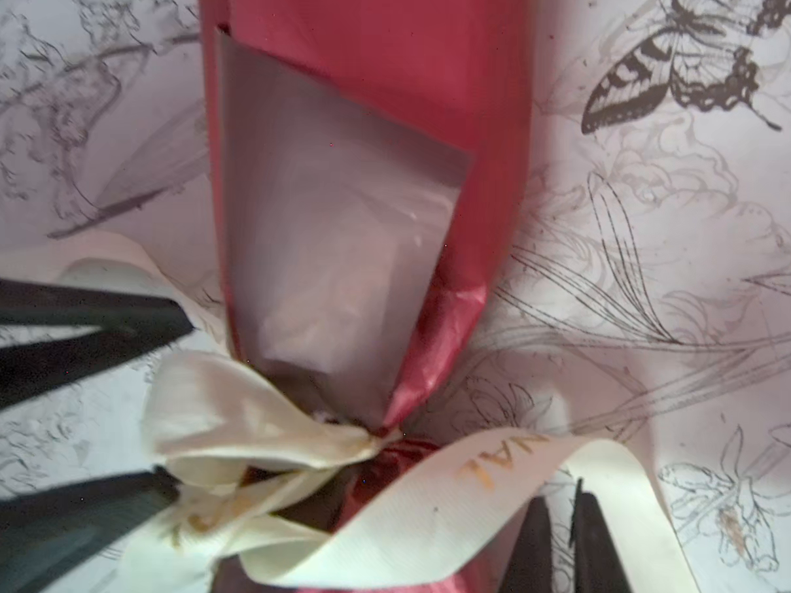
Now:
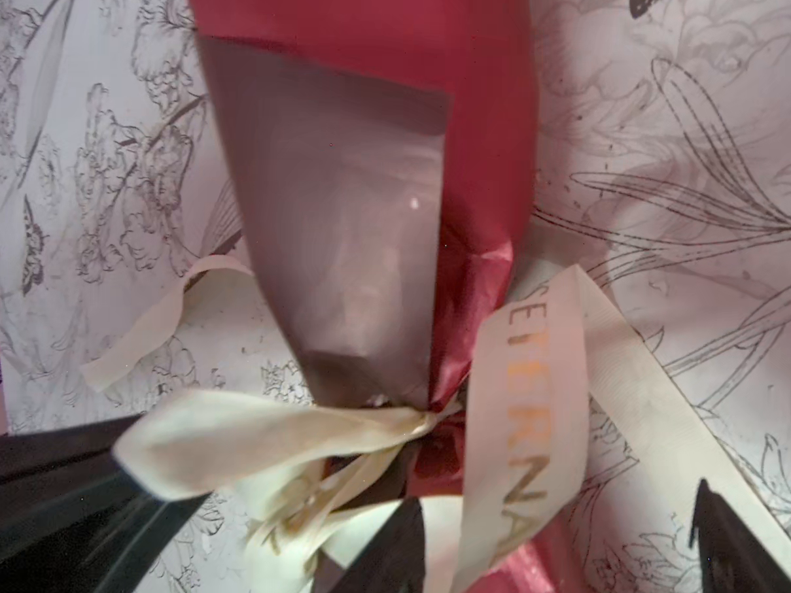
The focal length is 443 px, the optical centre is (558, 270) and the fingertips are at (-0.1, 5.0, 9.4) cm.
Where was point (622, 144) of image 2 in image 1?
[551, 232]
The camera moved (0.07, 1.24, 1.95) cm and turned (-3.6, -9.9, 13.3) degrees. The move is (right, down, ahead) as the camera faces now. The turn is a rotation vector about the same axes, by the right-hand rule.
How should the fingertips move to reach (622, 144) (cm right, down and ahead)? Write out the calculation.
In image 1: (551, 232)
Lens distortion: small, but non-square pixels can throw off triangulation
Depth ≈ 14.2 cm
Right of the camera ≈ 2.0 cm
Down from the camera ≈ -3.8 cm
Offset = (right, down, depth) - fingertips = (2.0, -3.8, 14.2) - (-0.1, 5.0, 9.4) = (2.1, -8.8, 4.8) cm
Would the fingertips close on that exact spot? no
